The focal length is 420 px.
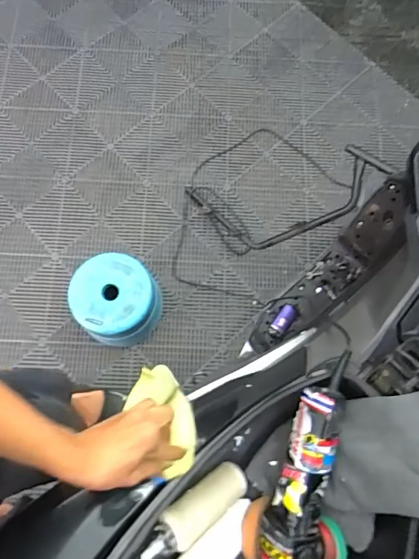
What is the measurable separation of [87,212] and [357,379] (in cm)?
107.9

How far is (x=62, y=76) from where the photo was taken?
1619mm

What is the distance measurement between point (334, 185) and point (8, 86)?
1.283 meters

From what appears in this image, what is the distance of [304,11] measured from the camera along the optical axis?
167.7 cm

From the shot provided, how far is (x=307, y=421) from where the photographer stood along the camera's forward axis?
24.63 inches

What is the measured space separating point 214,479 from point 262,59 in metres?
1.510

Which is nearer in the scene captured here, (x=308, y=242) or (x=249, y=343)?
(x=249, y=343)

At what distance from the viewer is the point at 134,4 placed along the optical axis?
1.718 metres

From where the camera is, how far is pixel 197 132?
154.8 cm

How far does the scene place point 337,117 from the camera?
5.069 feet

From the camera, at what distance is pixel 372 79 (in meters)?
1.604

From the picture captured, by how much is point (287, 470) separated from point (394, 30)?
173.9 centimetres

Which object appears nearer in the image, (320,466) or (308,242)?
(320,466)

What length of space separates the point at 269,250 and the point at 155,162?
520mm

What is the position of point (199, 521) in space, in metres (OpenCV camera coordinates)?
(-0.016, 0.360, 0.633)

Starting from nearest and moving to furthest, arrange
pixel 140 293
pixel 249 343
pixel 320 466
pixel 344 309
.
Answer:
pixel 320 466
pixel 344 309
pixel 249 343
pixel 140 293

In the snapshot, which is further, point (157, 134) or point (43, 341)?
point (157, 134)

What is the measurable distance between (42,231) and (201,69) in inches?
34.18

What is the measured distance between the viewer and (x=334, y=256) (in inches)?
44.26

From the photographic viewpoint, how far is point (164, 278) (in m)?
1.392

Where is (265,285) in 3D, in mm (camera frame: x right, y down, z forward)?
(186, 19, 1390)

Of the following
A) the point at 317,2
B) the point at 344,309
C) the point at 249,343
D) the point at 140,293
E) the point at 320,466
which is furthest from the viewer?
the point at 317,2

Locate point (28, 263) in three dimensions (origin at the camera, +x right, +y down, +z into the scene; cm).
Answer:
(-60.2, -5.3, 139.0)
